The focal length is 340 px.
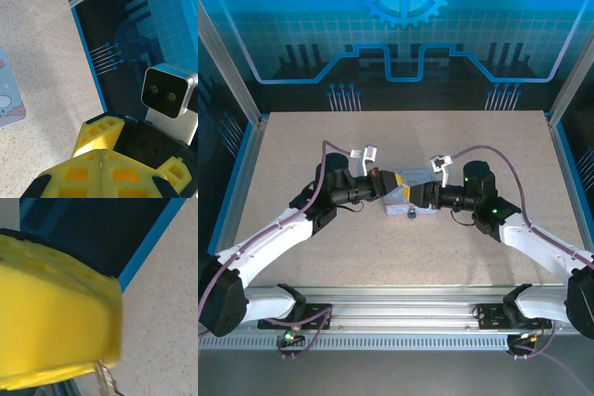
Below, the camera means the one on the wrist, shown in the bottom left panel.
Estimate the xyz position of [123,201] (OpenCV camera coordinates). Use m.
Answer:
(0.052, -0.201, 0.724)

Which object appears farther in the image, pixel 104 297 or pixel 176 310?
pixel 176 310

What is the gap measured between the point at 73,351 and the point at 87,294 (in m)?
0.01

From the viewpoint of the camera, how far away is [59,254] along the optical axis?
12.9 centimetres

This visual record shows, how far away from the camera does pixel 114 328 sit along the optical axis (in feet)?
0.30

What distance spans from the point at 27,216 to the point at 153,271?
0.27 meters

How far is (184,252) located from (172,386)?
0.25 m

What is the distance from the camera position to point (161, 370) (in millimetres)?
464

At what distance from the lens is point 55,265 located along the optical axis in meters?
0.11

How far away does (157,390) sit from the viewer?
1.471 feet

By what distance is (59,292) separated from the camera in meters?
0.09

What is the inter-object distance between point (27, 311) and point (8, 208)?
79 millimetres

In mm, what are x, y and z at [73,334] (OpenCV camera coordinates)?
(-6, 10, 89)

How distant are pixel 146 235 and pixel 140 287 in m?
0.17

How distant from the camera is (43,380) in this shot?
0.12 meters

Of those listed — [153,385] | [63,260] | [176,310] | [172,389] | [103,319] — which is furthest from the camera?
[176,310]

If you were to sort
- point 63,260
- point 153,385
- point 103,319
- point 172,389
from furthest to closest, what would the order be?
point 153,385 → point 172,389 → point 63,260 → point 103,319

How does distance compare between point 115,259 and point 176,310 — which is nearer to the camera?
point 176,310

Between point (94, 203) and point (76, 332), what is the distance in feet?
2.13

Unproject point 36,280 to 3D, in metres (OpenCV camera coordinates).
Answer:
(-0.016, -0.004, 0.090)

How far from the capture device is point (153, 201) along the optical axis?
2.437 feet

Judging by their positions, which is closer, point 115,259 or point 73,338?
point 73,338

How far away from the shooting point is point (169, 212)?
0.72 metres
